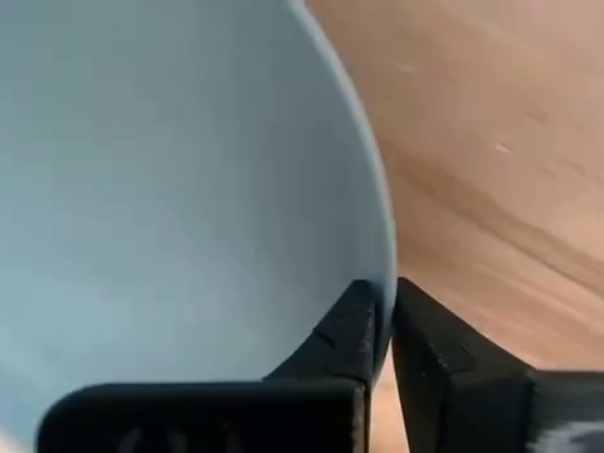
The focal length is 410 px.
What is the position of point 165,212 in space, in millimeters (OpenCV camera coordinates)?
(-41, -4, 129)

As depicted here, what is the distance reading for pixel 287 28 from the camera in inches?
3.98

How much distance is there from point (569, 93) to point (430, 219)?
47 mm

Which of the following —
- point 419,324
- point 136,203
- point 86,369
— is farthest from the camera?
point 86,369

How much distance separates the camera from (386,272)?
0.104 meters

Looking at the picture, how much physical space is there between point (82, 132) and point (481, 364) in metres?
0.125

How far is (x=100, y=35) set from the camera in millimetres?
117

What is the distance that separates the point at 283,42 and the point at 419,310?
2.85 inches

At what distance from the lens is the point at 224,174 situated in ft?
0.395

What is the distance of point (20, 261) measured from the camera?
0.146 m

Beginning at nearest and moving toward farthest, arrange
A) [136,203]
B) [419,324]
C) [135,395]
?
[135,395] → [419,324] → [136,203]

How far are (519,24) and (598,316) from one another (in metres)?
0.083

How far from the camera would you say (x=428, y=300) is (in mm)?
89

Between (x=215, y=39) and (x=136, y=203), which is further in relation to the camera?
(x=136, y=203)

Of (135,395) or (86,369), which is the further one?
(86,369)

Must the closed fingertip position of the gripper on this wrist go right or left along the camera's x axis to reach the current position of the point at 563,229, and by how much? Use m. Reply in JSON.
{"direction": "right", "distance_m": 0.050}

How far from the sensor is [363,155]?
4.06 inches

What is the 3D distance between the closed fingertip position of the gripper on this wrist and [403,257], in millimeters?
17

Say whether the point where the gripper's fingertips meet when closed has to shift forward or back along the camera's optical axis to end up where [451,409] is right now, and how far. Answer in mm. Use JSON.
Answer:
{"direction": "back", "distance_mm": 50}

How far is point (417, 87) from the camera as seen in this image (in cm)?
10.4

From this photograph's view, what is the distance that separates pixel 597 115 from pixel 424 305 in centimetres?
6.5

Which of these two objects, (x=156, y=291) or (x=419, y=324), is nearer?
(x=419, y=324)

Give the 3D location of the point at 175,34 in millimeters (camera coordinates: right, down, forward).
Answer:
(-33, -51, 111)

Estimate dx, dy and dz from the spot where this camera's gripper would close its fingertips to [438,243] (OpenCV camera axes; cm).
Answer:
(1.8, -1.4, 0.8)

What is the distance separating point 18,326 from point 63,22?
4.07 inches

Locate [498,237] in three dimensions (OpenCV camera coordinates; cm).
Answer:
(5.5, 0.3, 11.0)

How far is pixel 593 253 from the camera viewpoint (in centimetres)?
10.4
